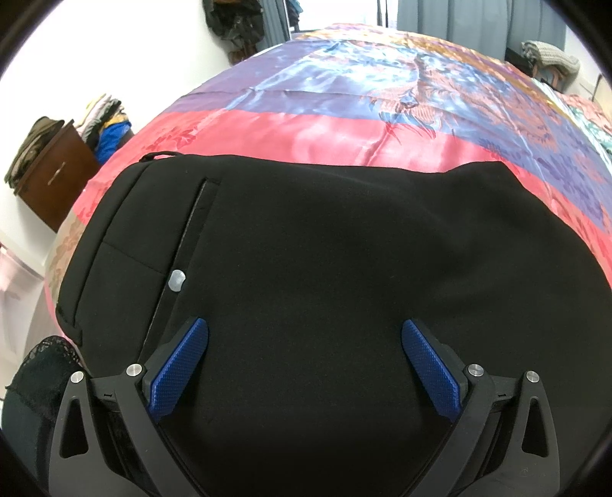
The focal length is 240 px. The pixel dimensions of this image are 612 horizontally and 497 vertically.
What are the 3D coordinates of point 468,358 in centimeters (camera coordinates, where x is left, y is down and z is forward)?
(-7.8, 4.9, 8.3)

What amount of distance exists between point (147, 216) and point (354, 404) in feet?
0.468

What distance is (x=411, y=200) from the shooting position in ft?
0.384

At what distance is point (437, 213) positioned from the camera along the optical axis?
116 millimetres

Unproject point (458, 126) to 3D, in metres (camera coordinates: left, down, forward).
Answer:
(-0.193, -0.158, 0.214)

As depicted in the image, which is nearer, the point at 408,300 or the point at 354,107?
the point at 408,300

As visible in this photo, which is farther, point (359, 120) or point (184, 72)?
point (184, 72)

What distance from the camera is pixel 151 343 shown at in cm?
9.2

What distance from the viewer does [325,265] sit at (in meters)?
0.104

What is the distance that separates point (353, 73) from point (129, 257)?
43.0 cm

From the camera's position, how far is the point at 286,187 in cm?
11.4

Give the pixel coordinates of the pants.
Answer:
(306, 268)

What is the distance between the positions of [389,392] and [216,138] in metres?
0.281

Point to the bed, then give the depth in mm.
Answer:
(344, 126), 223 mm

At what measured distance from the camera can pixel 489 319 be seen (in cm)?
8.8

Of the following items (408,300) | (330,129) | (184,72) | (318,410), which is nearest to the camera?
(318,410)

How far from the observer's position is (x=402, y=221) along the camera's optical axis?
0.358ft

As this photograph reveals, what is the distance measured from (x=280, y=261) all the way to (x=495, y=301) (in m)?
0.112

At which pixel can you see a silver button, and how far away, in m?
(177, 280), 0.104 m

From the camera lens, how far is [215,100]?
0.305 m
